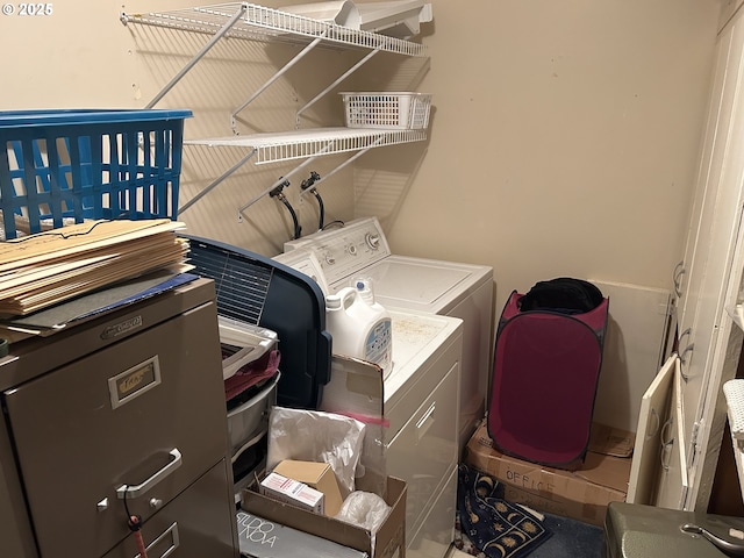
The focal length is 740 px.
Comparing the white plastic basket at 387,109 and the black plastic bin lid at 273,312, the smaller distance from the camera belongs to the black plastic bin lid.
The 3D distance between the cardboard box at 555,481 and the black plastic bin lid at 273,312 comes to 1.37 meters.
In real life, the white plastic basket at 387,109 is about 0.32 meters long.
The cardboard box at 555,481 lies at roughly 2.74 meters from the camera.
